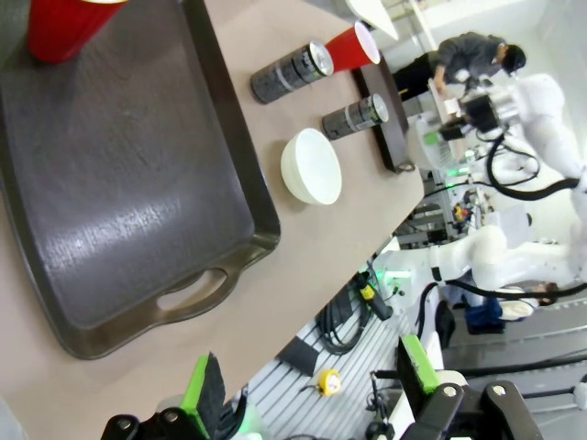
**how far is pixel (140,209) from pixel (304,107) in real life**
Around 37.1 centimetres.

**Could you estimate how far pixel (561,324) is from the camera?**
Around 261.5 centimetres.

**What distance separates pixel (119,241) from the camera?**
Around 27.0 centimetres.

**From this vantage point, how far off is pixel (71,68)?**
Around 24.1 centimetres.

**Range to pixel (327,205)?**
Around 56.5 centimetres.

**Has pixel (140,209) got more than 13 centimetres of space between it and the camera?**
Yes.

